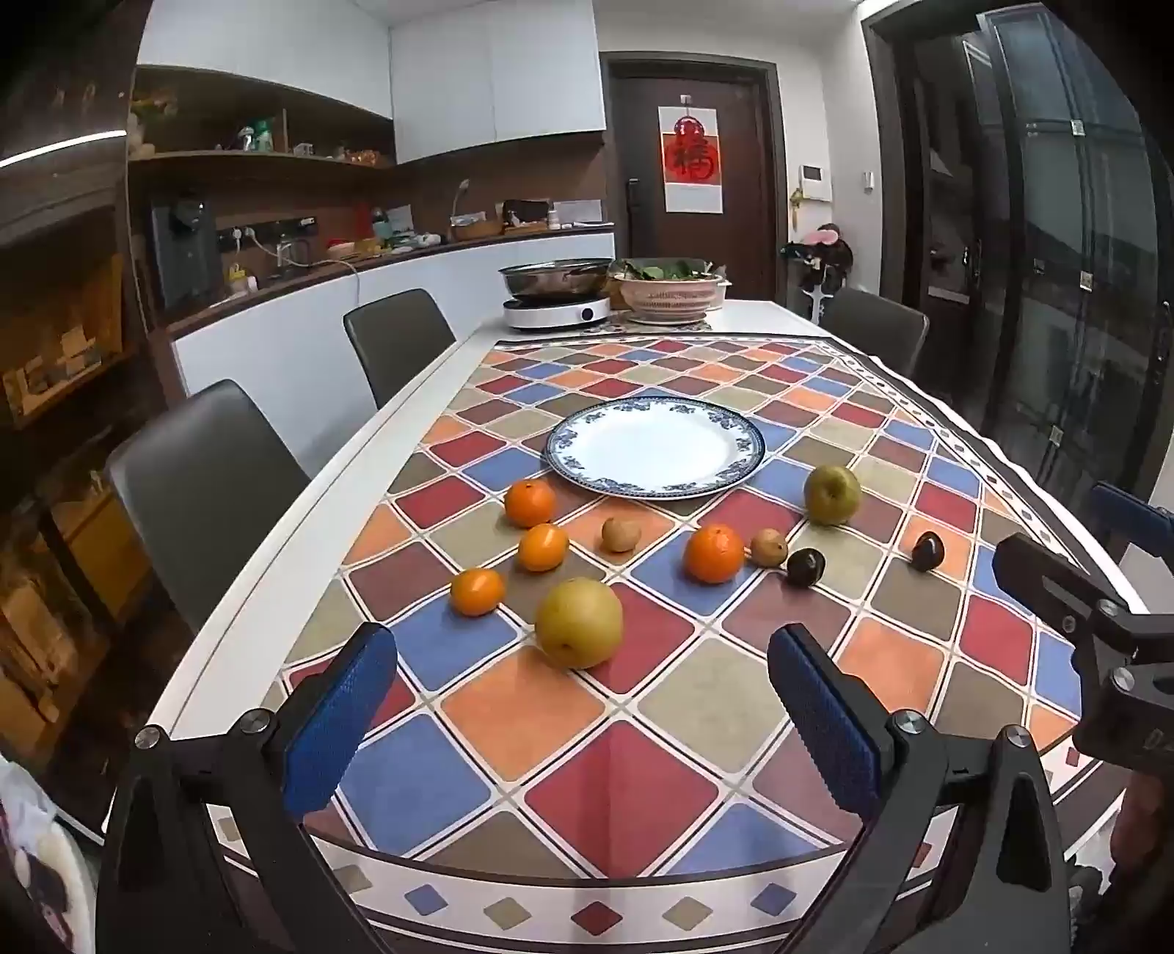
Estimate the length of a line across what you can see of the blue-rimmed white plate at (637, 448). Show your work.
Physical span: about 21.6 cm
Edge pixels: (546, 448), (764, 448)
Span in the image = 764 - 546 = 218 px
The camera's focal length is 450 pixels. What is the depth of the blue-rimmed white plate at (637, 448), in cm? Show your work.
Depth = focal length * physical span / span in the image = 450 * 21.6 / 218 = 44.6 cm
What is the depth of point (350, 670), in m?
0.084
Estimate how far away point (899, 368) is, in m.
0.698
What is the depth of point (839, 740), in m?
0.067
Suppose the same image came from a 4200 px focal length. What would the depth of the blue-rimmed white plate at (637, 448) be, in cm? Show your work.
Depth = focal length * physical span / span in the image = 4200 * 21.6 / 218 = 416.1 cm
